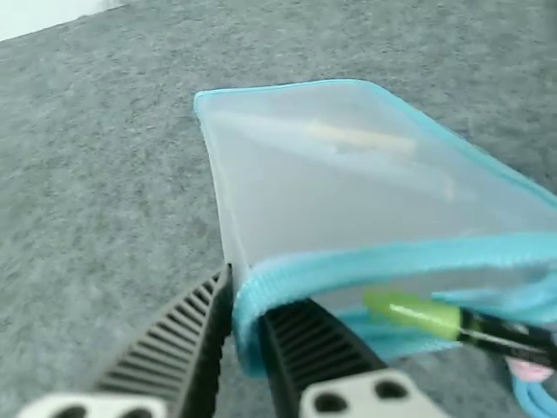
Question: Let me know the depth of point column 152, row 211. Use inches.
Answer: 8.7

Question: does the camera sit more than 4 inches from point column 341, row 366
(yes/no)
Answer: No.

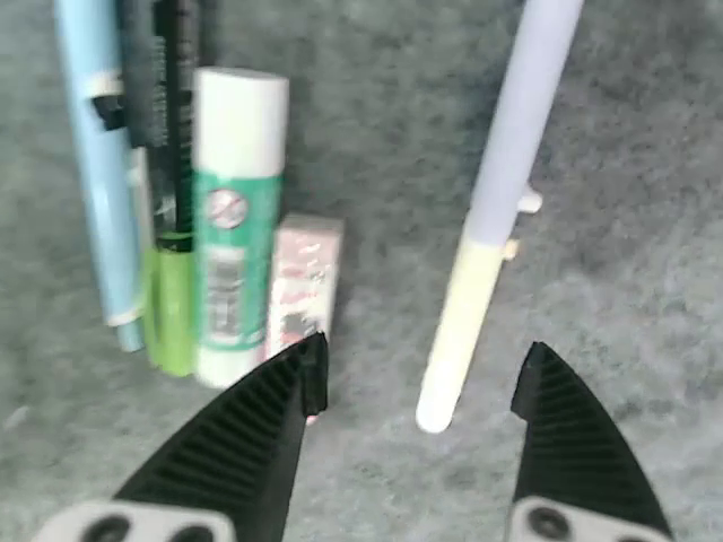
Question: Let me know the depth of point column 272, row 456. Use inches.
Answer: 3.6

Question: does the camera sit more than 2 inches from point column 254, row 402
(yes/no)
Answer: Yes.

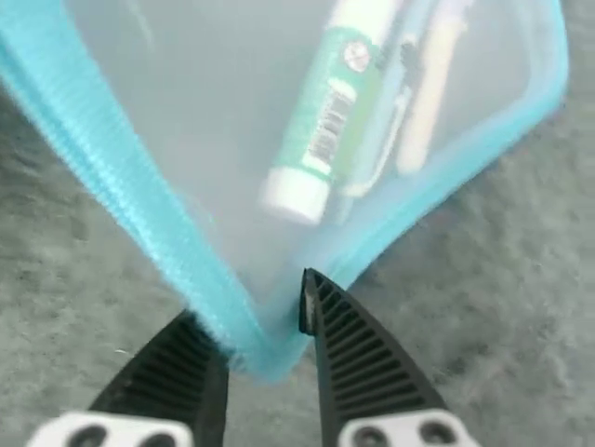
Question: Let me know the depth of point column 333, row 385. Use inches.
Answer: 3.6

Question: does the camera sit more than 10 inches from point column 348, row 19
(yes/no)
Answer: No.

